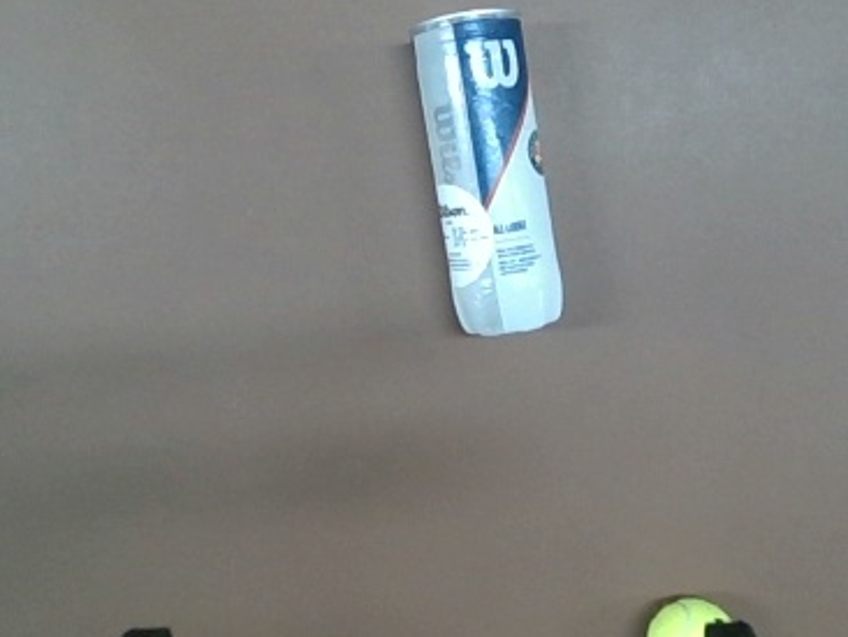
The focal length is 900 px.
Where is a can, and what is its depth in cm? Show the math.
Position in the image: (466, 52)
Endpoints: (464, 13), (513, 332)
Span in the image = sqrt((513 - 464)**2 + (332 - 13)**2) = 323 px
True span ~ 20.5 cm
Distance from the camera = focal length * true span / span in the image = 900 * 20.5 / 323 = 57.1 cm
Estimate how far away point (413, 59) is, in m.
0.637
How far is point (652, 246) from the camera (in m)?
0.654
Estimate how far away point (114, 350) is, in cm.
67.5
